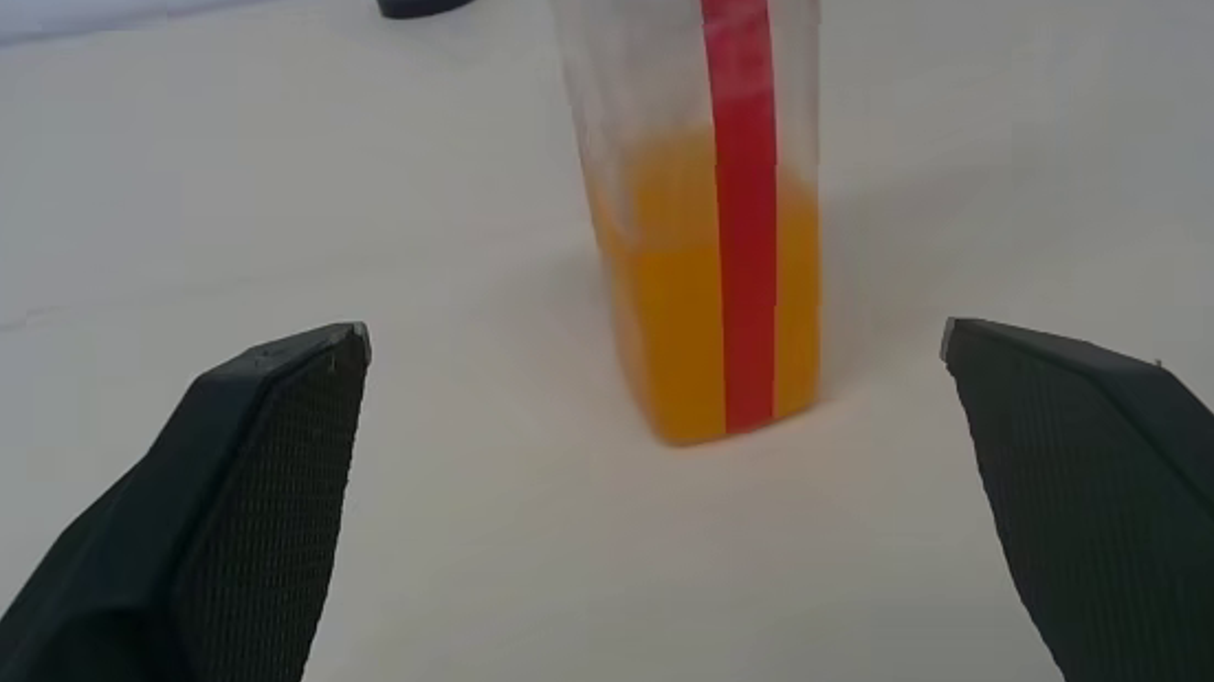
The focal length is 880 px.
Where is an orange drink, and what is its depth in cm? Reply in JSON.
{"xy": [665, 293], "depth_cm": 18.6}
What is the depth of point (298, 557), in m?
0.079
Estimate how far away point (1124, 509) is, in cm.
7.0
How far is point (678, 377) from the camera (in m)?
0.199
